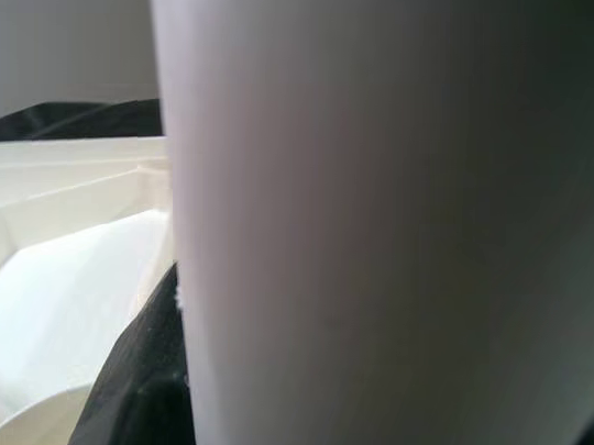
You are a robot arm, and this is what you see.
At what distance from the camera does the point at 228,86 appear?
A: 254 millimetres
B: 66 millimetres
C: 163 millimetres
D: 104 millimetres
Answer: B
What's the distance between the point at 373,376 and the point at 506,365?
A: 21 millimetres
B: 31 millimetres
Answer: A
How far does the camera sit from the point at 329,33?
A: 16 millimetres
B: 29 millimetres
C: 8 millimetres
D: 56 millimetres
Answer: D
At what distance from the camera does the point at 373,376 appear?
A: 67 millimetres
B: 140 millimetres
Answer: A
